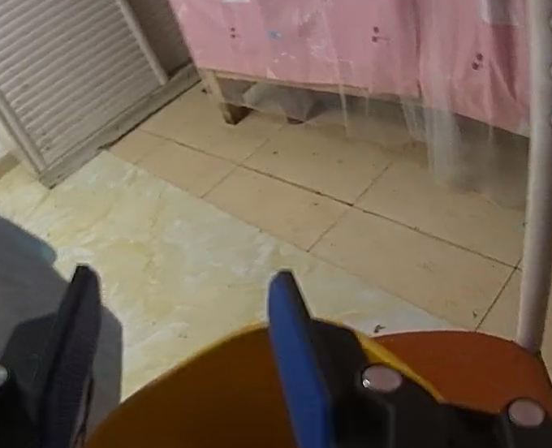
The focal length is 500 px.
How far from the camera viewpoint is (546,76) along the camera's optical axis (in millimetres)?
305

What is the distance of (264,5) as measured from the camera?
135.9cm

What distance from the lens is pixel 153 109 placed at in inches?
89.41

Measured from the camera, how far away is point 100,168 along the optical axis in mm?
2043

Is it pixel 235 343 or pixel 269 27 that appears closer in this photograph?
pixel 235 343

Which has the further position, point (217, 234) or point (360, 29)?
point (217, 234)

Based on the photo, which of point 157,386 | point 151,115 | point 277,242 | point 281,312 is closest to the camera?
point 281,312

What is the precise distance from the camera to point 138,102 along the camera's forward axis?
7.345ft

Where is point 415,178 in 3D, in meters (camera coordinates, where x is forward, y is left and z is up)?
(1.348, -0.388, 0.116)

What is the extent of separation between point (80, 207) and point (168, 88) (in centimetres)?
78.1

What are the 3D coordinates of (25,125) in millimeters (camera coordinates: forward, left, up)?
(1906, 1058, 410)

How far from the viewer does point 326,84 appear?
1376 millimetres

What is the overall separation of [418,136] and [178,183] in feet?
2.86

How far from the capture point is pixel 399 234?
1.23 metres

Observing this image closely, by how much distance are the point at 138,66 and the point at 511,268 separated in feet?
6.01

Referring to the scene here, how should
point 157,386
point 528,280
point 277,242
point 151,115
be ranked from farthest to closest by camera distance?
point 151,115
point 277,242
point 528,280
point 157,386

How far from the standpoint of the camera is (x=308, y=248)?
51.22 inches

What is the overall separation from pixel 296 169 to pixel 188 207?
0.37 m

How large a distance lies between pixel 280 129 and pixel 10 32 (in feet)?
3.85

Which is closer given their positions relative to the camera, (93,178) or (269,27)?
(269,27)

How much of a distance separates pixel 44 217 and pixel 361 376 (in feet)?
6.75

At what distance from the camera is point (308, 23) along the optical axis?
1.30 m

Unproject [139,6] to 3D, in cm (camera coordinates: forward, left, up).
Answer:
(210.6, 61.6, 101.4)
